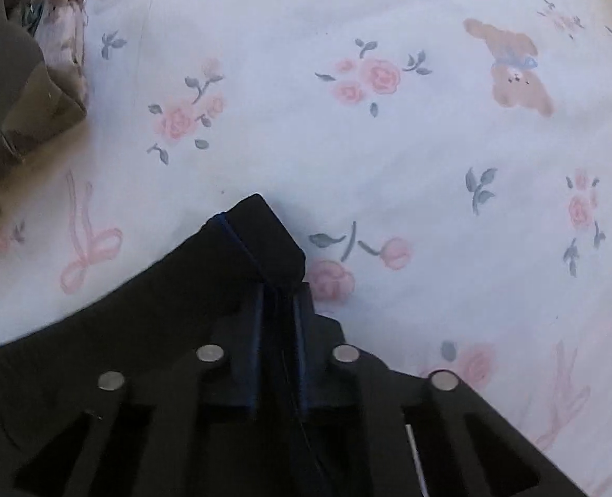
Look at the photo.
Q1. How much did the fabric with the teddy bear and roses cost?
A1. The photo doesn't show what the fabric cost, so I can't tell.

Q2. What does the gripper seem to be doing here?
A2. It seems to be handling a piece of black cloth, perhaps to fold or move it.

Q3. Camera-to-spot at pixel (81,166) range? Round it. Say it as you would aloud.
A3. Ten centimetres.

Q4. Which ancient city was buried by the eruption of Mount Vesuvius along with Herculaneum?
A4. Pompeii

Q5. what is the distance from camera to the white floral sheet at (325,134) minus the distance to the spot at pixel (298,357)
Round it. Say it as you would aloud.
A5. Two centimetres.

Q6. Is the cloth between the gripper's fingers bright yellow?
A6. No, the cloth there is black.

